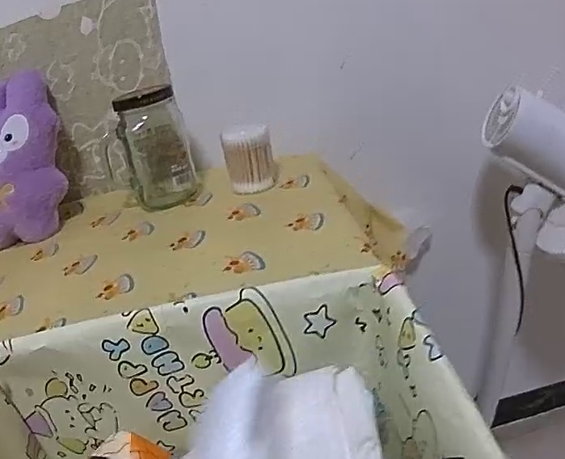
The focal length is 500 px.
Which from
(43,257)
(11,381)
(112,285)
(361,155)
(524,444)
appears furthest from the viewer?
(524,444)

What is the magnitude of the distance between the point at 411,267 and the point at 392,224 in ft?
0.329

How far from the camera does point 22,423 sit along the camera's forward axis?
0.200m

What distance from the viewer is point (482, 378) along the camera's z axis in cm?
93.2

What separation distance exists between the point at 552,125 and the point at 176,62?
48.2 centimetres

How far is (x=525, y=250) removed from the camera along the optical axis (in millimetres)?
642

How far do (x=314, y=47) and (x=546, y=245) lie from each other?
0.410 m

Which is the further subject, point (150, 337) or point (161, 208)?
point (161, 208)

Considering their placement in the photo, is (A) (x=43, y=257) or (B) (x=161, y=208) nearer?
(A) (x=43, y=257)

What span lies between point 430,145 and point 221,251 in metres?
0.421

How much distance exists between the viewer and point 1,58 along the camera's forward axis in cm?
58.3

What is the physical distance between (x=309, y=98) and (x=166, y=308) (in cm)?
53.6

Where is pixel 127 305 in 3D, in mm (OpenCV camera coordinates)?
(-129, 60, 397)

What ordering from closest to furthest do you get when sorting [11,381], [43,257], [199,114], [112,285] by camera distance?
1. [11,381]
2. [112,285]
3. [43,257]
4. [199,114]

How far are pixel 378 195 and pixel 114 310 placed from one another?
1.561 feet

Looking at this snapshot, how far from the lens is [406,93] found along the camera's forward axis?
27.36 inches

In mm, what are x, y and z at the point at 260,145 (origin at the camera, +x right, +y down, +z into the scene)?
(-25, -97, 573)

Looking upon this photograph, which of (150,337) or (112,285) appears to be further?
(112,285)

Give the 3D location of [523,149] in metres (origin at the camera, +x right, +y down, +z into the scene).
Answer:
(0.294, -0.111, 0.564)

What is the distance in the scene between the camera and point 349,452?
131 millimetres

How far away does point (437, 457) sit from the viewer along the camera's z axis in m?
0.138

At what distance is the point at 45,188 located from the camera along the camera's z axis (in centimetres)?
56.6

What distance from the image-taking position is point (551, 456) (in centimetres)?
95.6
